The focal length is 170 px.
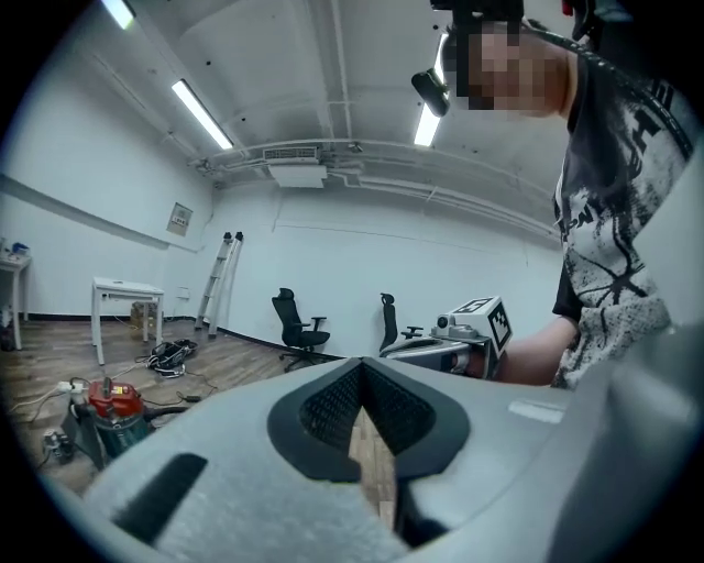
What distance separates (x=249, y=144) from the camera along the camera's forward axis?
2.030 m

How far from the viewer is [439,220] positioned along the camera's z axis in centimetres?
264.8

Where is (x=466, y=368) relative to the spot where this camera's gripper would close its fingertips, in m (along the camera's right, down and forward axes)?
(0.133, 0.060, 0.064)

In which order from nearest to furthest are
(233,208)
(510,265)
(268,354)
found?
1. (268,354)
2. (510,265)
3. (233,208)

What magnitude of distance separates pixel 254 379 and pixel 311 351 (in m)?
0.828

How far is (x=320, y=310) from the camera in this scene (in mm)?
2521

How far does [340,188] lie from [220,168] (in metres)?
2.382

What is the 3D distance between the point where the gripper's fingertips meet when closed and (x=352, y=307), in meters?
2.433

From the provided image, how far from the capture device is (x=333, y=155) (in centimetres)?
220.5

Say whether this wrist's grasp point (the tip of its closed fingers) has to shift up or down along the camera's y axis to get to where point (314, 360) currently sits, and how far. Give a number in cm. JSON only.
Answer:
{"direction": "down", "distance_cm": 114.9}

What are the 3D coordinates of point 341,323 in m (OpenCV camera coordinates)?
(-0.225, 0.674, 2.491)

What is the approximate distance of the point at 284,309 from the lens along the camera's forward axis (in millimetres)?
2175

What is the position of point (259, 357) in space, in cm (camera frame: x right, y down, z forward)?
(-134.0, 107.7, 198.0)

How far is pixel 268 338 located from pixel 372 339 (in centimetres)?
168.8

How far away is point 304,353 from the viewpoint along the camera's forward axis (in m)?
2.215

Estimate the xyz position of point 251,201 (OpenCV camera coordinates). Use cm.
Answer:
(-207.6, -155.3, 279.7)

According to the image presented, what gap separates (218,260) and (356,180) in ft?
9.026

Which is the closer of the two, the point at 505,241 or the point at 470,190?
the point at 470,190

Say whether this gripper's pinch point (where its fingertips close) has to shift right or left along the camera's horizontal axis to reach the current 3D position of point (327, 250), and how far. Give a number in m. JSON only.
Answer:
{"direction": "left", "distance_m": 0.476}

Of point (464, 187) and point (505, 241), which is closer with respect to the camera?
point (464, 187)

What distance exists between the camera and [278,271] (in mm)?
2616

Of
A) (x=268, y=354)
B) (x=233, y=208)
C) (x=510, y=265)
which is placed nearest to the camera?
(x=268, y=354)

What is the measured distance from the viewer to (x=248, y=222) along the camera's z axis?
274.7 cm

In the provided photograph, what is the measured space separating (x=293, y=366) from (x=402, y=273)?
208.1 cm

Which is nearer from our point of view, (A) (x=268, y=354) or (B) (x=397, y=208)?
(A) (x=268, y=354)

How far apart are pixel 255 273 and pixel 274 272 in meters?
0.371

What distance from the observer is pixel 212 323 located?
2.187 metres
